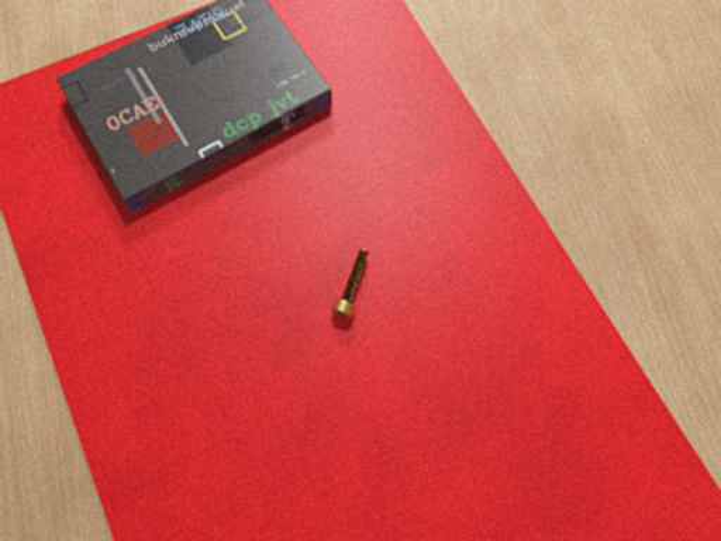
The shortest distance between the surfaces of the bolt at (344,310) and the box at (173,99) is 8.6 centimeters.
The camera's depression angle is 71 degrees.
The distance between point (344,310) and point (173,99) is 15.2 centimeters.
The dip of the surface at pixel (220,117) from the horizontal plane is 0 degrees.
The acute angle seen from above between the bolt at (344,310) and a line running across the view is 71 degrees.
